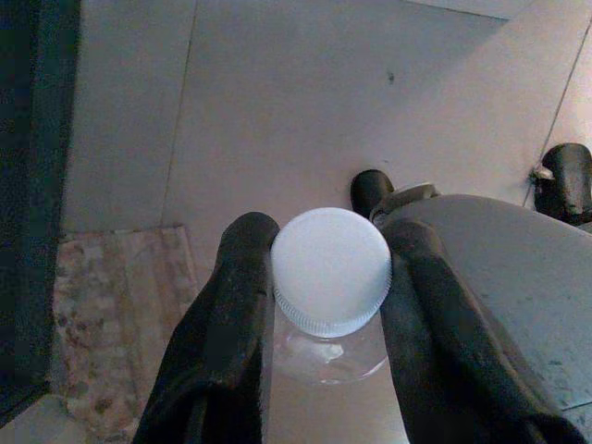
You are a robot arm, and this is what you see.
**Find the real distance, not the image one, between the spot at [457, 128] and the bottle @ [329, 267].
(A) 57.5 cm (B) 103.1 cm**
A

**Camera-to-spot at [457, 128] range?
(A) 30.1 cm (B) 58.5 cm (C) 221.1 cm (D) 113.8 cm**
B

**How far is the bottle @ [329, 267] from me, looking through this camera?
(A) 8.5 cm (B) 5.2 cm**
A

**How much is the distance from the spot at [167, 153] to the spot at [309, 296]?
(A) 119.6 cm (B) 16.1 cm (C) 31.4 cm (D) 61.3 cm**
D

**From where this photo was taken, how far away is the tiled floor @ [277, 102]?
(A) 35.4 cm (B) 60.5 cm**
B

